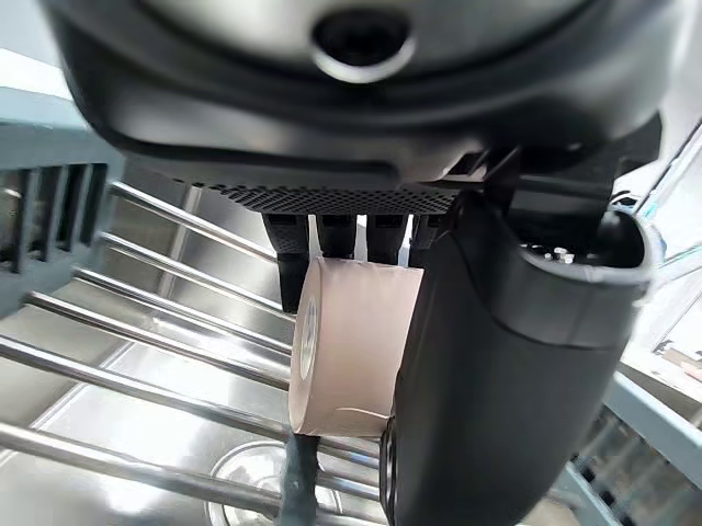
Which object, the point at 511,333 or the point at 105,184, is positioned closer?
the point at 511,333

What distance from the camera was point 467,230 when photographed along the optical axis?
61 mm

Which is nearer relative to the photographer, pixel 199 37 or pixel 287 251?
pixel 199 37

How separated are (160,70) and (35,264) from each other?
141mm

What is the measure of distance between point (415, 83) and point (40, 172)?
151mm

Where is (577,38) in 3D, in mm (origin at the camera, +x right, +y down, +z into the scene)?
(25, -28, 39)

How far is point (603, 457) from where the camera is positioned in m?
0.22

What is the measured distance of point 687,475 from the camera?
0.575 ft

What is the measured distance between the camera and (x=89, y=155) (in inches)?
5.46

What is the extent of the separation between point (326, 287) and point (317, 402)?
0.04 m

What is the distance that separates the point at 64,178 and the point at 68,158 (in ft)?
0.03

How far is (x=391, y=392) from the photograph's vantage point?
120 millimetres

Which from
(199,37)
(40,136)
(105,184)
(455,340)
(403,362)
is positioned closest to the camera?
(199,37)

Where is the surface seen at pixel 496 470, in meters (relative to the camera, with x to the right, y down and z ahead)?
(0.027, 0.040, 0.069)

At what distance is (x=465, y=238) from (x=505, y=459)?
4.6 cm

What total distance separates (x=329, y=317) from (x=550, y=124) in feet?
0.30

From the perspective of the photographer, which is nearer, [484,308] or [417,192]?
[484,308]

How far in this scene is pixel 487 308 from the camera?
56mm

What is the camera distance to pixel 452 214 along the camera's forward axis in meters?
0.07

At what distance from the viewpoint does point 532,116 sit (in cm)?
4.6

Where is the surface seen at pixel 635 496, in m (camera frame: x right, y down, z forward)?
(0.156, 0.128, 0.192)

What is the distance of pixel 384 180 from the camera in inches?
2.39

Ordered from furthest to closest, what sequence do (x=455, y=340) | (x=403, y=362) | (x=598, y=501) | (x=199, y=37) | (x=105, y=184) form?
1. (x=598, y=501)
2. (x=105, y=184)
3. (x=403, y=362)
4. (x=455, y=340)
5. (x=199, y=37)
